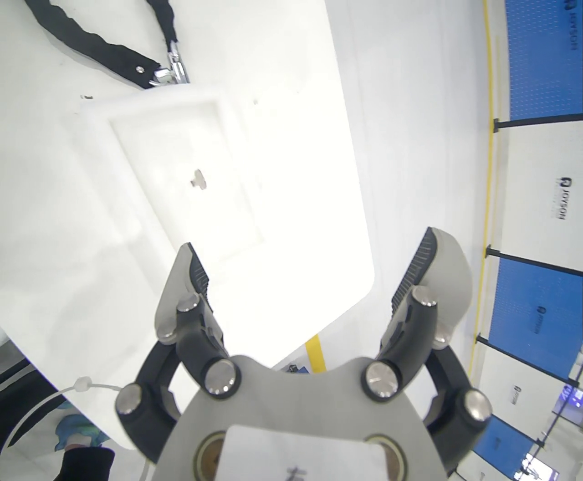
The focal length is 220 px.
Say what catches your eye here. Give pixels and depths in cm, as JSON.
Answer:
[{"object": "key", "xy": [198, 179], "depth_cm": 31.5}, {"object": "white tray", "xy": [136, 103], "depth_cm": 25.9}]

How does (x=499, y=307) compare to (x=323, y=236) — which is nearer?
(x=323, y=236)

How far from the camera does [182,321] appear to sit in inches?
3.08

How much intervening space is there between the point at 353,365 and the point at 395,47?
183.5cm

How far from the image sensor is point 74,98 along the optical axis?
224 mm

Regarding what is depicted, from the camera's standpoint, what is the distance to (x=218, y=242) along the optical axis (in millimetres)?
346

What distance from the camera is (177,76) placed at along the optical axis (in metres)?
0.28

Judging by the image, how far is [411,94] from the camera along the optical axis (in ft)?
4.86

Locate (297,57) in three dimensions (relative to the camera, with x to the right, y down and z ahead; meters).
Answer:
(0.001, -0.287, 0.358)

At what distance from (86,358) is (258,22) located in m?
0.55

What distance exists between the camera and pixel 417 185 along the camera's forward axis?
171.3cm

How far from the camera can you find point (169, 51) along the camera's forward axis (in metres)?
0.26

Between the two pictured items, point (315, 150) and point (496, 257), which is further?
point (496, 257)

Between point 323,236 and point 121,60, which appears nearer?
point 121,60

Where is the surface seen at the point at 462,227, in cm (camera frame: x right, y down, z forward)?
(173.1, -1.4, 225.2)

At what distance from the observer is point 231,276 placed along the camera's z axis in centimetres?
36.7

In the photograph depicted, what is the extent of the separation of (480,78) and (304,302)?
2715mm

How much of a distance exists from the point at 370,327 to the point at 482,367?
2.91m
